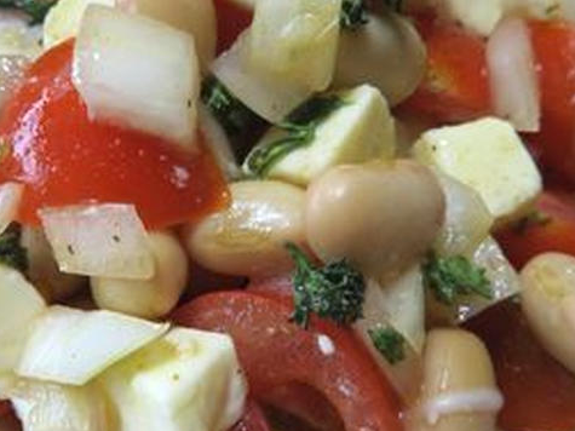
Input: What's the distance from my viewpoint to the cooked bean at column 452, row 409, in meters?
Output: Somewhere near 0.186 m.
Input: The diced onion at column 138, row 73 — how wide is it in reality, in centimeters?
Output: I'd say 1.1 cm.
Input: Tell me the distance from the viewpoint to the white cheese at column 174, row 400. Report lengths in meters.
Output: 0.181 m, roughly.
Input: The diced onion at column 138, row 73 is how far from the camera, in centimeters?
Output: About 19.2 cm.
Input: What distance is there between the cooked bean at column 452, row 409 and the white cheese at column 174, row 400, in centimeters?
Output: About 2.4 cm, straight-line.
